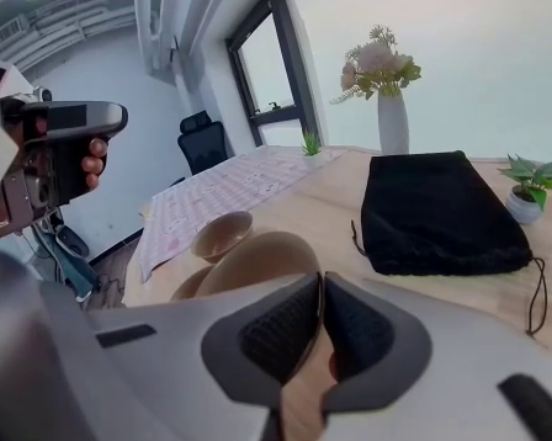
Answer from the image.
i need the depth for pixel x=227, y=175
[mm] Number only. 832
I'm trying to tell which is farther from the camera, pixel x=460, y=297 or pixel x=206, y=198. pixel x=206, y=198
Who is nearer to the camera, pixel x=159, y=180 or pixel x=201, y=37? pixel x=201, y=37
